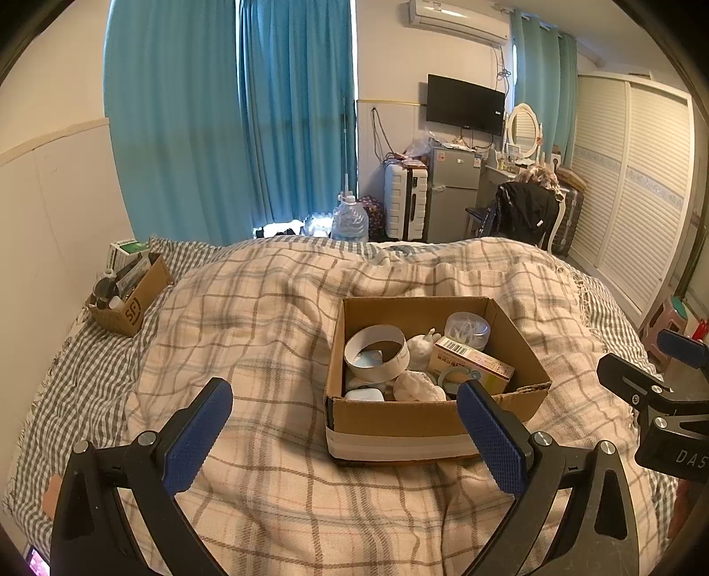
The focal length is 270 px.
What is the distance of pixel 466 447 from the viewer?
229mm

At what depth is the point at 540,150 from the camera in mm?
1785

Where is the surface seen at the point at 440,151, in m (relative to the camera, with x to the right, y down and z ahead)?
(0.688, -1.091, 1.681)

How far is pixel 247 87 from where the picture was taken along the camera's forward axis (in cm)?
156.4

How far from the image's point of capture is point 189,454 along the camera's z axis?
6.5cm

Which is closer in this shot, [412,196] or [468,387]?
[468,387]

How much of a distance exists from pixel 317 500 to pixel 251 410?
119mm

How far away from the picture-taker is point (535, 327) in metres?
0.35

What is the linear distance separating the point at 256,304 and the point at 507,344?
35.7 cm

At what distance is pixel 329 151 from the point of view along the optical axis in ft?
6.71

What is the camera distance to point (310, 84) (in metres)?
1.62

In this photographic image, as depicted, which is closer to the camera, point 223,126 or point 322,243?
point 322,243

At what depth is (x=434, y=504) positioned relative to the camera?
0.721 ft

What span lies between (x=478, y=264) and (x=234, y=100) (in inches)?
81.54

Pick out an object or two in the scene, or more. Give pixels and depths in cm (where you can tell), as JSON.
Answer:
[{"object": "white tape ring", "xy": [375, 355]}, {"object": "printed carton", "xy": [472, 364], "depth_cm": 28.9}, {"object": "clear round tub", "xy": [466, 329]}, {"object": "open cardboard box", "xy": [399, 423], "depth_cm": 21.1}]

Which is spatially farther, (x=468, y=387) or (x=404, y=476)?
(x=404, y=476)

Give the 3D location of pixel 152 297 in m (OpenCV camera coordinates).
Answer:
(-0.466, -0.009, 0.537)

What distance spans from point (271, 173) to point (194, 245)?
167.1 centimetres
